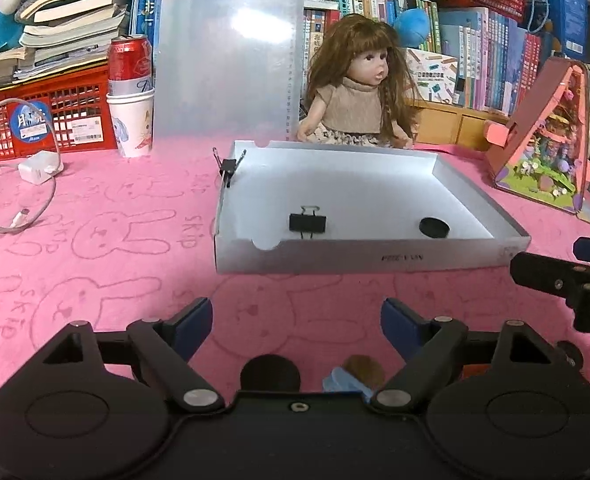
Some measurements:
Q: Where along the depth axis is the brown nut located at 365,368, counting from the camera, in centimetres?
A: approx. 17.7cm
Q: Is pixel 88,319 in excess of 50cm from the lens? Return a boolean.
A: false
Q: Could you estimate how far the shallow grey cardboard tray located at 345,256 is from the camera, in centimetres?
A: approx. 25.4cm
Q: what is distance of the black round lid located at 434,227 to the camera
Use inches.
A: approx. 13.1in
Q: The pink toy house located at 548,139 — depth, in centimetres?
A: approx. 39.9cm
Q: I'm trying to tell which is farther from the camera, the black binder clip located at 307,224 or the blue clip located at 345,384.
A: the black binder clip
